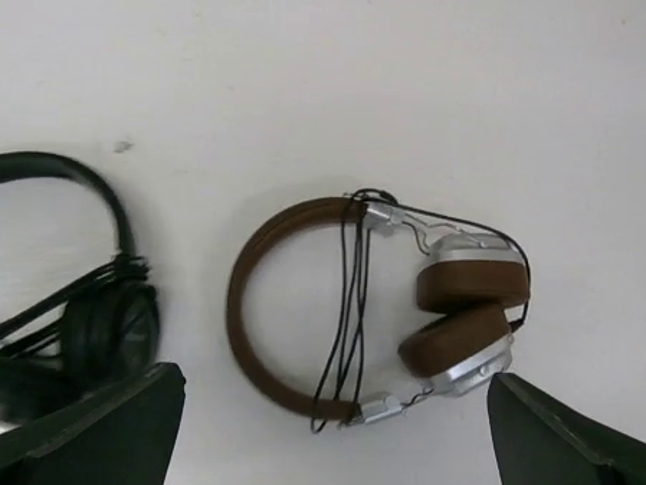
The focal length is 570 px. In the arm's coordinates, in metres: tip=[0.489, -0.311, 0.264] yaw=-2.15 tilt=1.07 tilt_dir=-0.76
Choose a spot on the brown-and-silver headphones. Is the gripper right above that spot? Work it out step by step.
Brown-and-silver headphones: pixel (456, 341)
Spot straight below the gripper: (234, 396)
Error right in the image ~ 0.127 m
Error up in the image ~ 0.034 m
Image right, in the arm's axes = (cos(yaw), sin(yaw)) = (cos(-2.15), sin(-2.15)) = (-0.547, -0.837)
Image up, in the arm's axes = (-sin(yaw), cos(yaw)) = (0.837, -0.547)
Move = error right * image right + error up * image up = 0.127 * (-0.547, -0.837) + 0.034 * (0.837, -0.547) = (-0.041, -0.125) m
Goal = tip + move = (0.489, -0.311) + (-0.041, -0.125) = (0.448, -0.436) m
Length of the move = sqrt((-0.041)**2 + (-0.125)**2) = 0.132 m
Lined up (within 0.02 m)? 0.132 >= 0.02, so no
